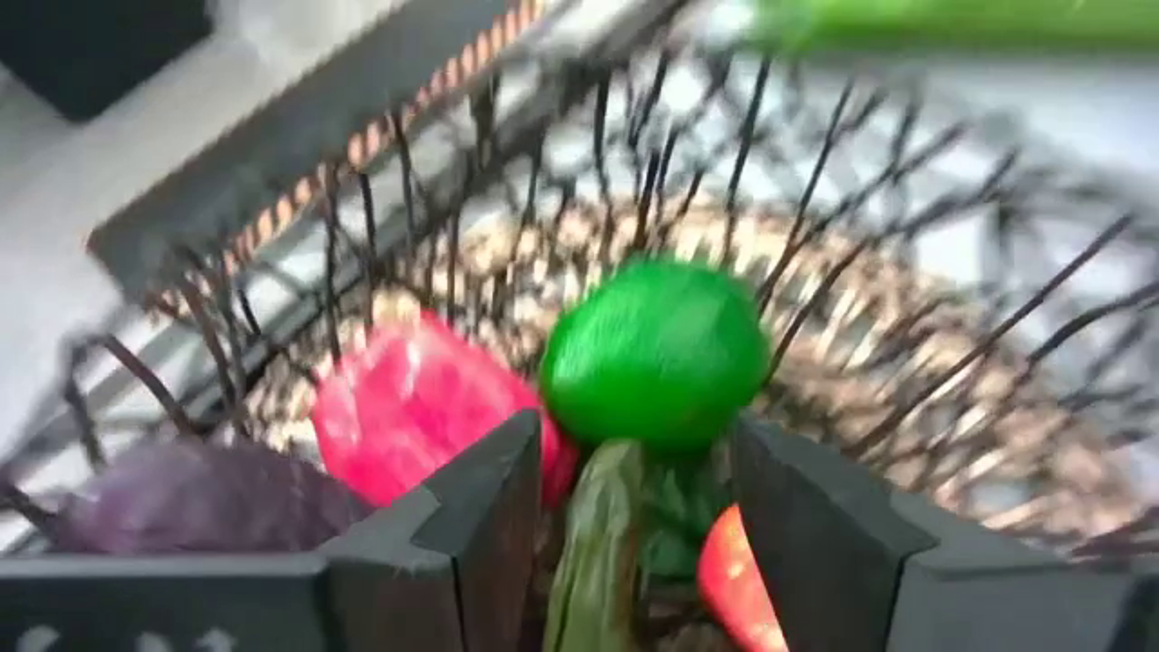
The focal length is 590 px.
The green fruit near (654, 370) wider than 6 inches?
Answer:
no
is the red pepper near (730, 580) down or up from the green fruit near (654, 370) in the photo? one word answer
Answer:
down
